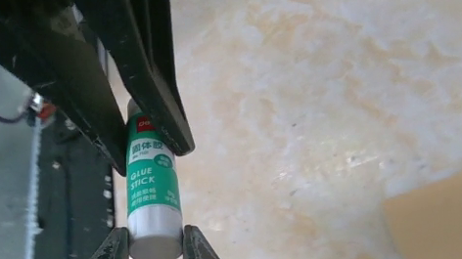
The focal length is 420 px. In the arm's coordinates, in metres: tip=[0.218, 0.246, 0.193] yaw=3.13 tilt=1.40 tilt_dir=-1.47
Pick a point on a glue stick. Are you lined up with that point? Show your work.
Glue stick: pixel (156, 222)
Where the gripper would land, going straight down: (158, 235)
Error right in the image ≈ 0.007 m
Error up in the image ≈ -0.001 m
Image right, in the arm's axes = (cos(yaw), sin(yaw)) = (cos(3.13), sin(3.13)) = (-1.000, 0.012)
Image up, in the arm's axes = (-sin(yaw), cos(yaw)) = (-0.012, -1.000)
Move = error right · image right + error up · image up = 0.007 · (-1.000, 0.012) + (-0.001) · (-0.012, -1.000) = (-0.007, 0.001) m
New position = tip + move = (0.218, 0.246) + (-0.007, 0.001) = (0.211, 0.247) m
Length of the move = √((-0.007)² + 0.001²) = 0.007 m
Lined up (within 0.02 m)? 0.007 < 0.02, so yes
